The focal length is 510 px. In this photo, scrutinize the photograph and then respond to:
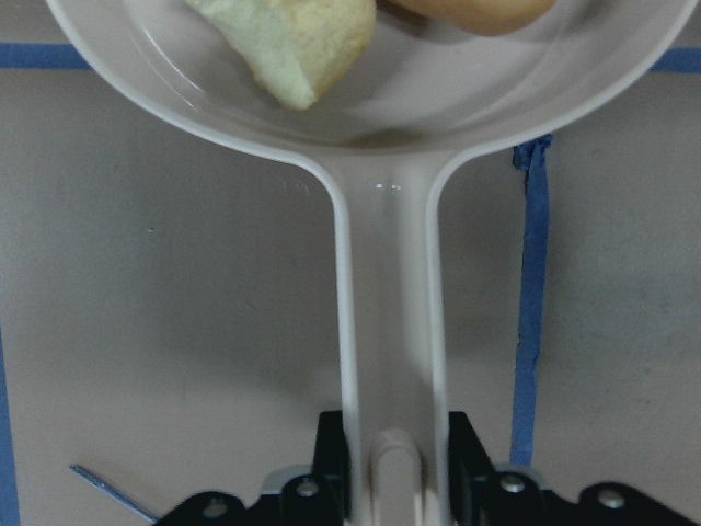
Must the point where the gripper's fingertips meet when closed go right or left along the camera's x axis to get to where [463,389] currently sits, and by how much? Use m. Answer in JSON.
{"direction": "right", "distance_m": 0.037}

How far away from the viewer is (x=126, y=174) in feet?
0.70

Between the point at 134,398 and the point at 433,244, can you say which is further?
the point at 134,398

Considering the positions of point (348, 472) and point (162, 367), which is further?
point (162, 367)

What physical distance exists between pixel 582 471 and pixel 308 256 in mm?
159

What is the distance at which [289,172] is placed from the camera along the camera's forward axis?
0.700 ft

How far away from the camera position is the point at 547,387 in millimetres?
226

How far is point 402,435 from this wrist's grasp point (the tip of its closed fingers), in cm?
1.7

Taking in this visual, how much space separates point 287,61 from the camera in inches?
7.08

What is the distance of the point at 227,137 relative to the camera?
0.548 feet

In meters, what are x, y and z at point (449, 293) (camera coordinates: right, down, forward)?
(0.042, 0.012, 0.220)

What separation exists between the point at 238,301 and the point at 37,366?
0.10 m

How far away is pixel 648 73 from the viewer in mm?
208

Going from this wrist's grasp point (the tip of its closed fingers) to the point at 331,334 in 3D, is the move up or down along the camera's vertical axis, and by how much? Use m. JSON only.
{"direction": "up", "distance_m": 0.027}

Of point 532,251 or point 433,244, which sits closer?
point 433,244

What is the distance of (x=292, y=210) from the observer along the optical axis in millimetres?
216

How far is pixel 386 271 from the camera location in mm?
155

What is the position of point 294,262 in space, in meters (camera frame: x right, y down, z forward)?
(-0.026, -0.001, 0.219)

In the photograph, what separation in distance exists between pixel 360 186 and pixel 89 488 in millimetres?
194

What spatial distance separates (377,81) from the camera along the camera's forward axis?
0.675 ft

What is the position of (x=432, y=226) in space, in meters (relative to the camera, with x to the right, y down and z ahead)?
(0.024, -0.012, 0.152)

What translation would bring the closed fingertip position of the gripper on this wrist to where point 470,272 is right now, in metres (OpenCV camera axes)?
(0.038, -0.054, 0.059)

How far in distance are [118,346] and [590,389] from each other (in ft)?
0.69

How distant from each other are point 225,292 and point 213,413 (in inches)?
2.21

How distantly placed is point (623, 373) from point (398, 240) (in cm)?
13.9
